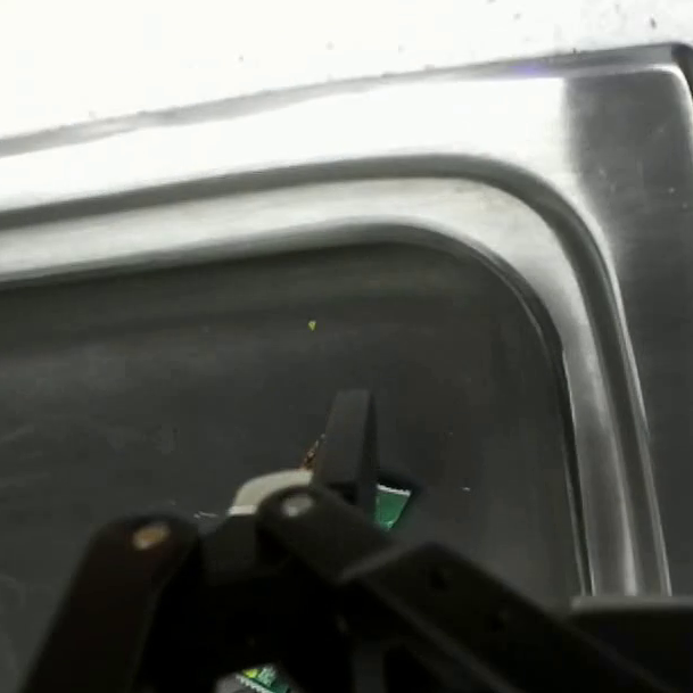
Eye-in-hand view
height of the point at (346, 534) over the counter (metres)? Approximately 0.138m
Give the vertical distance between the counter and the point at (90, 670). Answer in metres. Approximately 0.164m
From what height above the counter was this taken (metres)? Approximately 0.232m
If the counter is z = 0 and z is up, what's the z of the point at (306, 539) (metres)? Approximately 0.139m
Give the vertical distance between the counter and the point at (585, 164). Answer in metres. Approximately 0.000m
